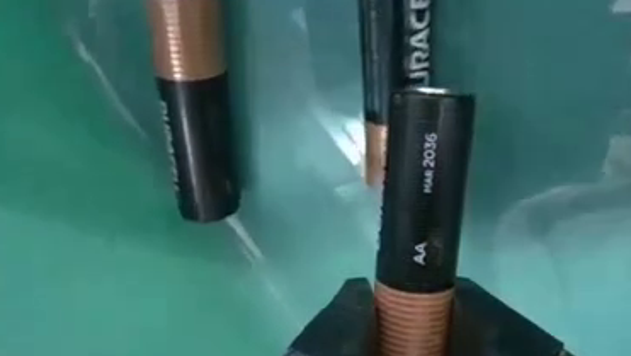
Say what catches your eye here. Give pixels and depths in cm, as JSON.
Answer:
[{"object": "copper-and-black battery", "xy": [415, 223], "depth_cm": 8.4}]

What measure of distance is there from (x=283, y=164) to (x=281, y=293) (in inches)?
1.44

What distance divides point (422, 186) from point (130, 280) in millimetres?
71

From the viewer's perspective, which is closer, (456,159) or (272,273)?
(456,159)

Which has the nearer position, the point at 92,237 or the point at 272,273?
the point at 92,237

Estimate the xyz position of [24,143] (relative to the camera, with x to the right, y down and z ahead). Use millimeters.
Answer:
(-55, -6, 110)

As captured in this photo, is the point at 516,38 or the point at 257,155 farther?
the point at 257,155

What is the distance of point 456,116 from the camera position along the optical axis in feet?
0.264

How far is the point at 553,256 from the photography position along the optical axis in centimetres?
11.2

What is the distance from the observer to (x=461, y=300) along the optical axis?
0.090 metres

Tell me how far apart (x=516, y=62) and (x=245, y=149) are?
0.060 m

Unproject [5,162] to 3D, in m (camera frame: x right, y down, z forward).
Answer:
(-0.057, -0.003, 0.108)

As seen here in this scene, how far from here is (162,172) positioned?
0.424 feet

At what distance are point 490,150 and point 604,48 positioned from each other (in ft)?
0.089

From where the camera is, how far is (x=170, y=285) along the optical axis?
12.7 cm

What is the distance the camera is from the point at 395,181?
85mm

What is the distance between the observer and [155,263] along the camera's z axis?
12.6cm

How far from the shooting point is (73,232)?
0.115m
